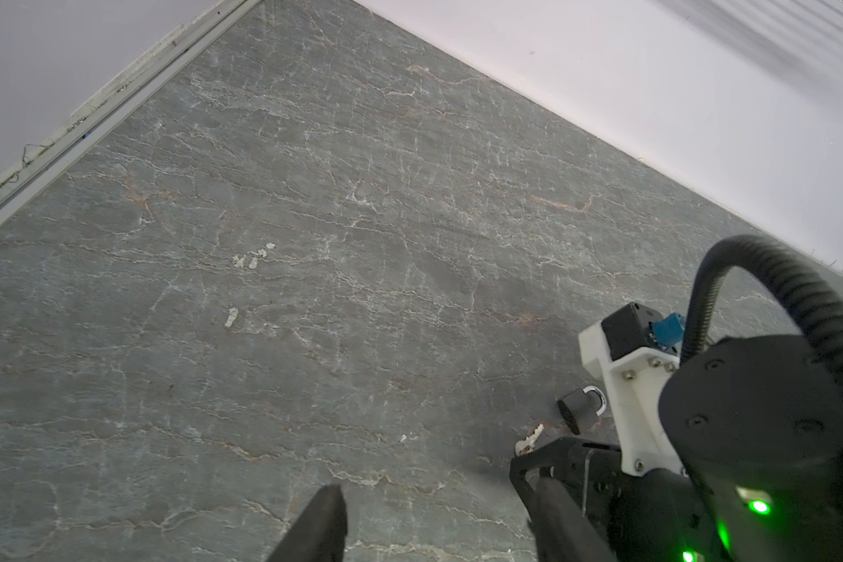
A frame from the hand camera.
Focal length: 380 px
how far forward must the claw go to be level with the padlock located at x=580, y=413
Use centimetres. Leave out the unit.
20
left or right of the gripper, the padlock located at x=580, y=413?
right
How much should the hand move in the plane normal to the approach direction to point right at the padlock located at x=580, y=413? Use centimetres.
14 right / 16 down
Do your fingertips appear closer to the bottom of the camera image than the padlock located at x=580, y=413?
yes
